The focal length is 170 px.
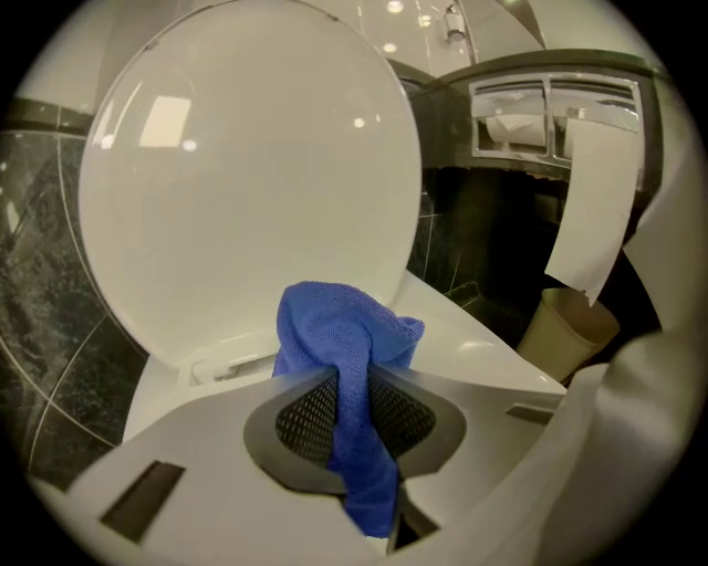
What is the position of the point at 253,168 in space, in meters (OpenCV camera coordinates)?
(-0.073, -0.086, 0.102)

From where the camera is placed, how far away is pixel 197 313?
109 mm

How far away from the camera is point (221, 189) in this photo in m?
0.098

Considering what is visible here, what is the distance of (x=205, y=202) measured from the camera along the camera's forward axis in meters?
0.095

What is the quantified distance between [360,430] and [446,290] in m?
0.670

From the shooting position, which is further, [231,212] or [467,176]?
[467,176]

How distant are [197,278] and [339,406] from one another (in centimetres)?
14.0

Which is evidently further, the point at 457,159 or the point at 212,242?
the point at 457,159

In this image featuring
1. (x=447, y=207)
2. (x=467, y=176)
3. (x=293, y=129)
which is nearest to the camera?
(x=293, y=129)

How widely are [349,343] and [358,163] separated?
143mm

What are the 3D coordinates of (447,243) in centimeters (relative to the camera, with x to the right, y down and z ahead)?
(34.9, -13.6, 54.5)

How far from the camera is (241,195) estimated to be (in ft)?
0.342

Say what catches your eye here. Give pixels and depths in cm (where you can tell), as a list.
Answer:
- tan bin [569,332]
- cloth [337,332]: 10.4 cm
- lid [245,166]: 9.9 cm
- long sheet [593,209]

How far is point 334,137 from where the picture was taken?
114 mm

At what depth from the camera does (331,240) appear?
13.6 centimetres

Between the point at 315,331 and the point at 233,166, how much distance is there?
0.449ft

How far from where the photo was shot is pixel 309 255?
0.133 metres

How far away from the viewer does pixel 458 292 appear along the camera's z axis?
62.2 cm
